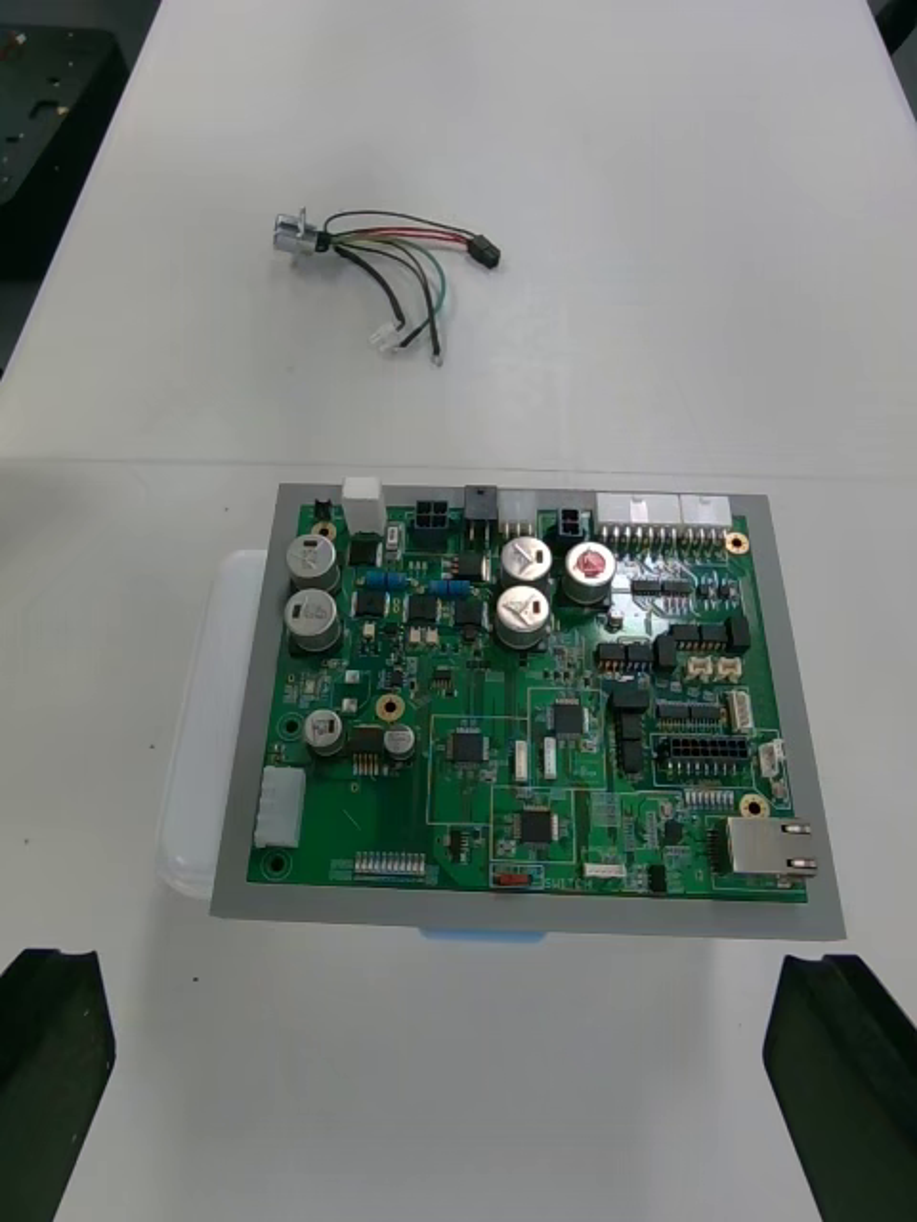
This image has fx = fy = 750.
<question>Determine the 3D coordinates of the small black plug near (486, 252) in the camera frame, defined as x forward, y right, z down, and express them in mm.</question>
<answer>[562, 29, -271]</answer>
